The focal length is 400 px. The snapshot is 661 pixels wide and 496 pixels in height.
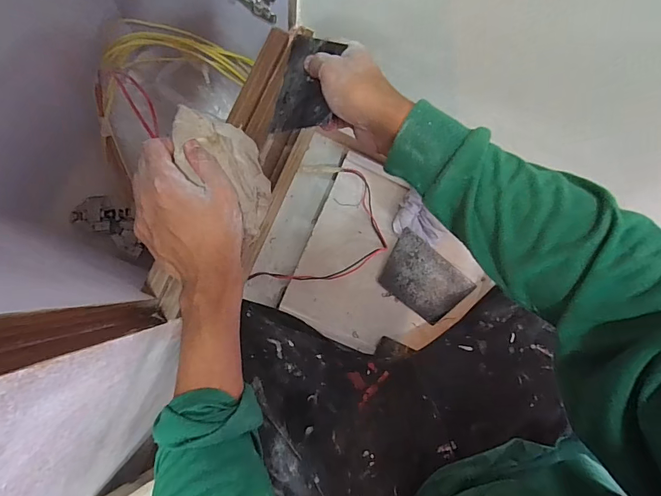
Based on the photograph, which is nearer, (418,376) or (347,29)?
(347,29)

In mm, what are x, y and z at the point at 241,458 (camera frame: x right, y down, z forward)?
(-70, 167, 325)

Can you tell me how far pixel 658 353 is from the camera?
23.6 centimetres

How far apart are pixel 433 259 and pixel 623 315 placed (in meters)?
0.393

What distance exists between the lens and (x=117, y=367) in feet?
1.040

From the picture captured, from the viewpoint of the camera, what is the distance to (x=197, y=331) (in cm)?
35.1

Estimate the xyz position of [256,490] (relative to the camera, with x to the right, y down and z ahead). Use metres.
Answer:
(-0.060, 0.197, 0.332)

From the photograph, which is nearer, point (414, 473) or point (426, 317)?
point (414, 473)

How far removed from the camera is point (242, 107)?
1.400ft

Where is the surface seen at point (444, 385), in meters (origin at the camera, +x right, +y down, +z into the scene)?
(0.145, 0.174, 0.511)

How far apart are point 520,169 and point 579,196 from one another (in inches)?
1.73

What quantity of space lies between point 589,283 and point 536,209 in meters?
0.061

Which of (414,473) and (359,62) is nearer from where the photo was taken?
(359,62)

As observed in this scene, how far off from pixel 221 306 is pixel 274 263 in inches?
11.91

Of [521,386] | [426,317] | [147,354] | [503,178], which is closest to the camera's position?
[503,178]

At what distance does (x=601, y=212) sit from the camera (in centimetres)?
27.2

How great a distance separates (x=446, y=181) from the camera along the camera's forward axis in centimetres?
31.9

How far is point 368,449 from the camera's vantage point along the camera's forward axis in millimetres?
458

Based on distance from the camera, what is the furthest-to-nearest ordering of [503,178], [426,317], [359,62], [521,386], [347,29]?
[426,317]
[521,386]
[347,29]
[359,62]
[503,178]

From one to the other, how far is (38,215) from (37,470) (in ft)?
1.409

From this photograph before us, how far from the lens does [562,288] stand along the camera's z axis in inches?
11.61

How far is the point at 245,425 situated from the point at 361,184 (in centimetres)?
42.6

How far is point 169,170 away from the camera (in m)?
0.354
